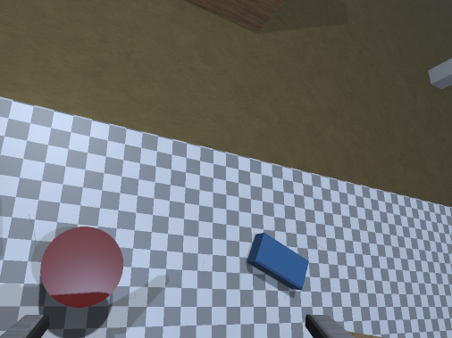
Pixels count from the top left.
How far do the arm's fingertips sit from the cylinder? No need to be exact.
0.07 m

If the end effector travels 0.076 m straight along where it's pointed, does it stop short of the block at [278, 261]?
Yes

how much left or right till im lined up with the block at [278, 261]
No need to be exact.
Right: 0.08 m

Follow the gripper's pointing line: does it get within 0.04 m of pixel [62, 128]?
No

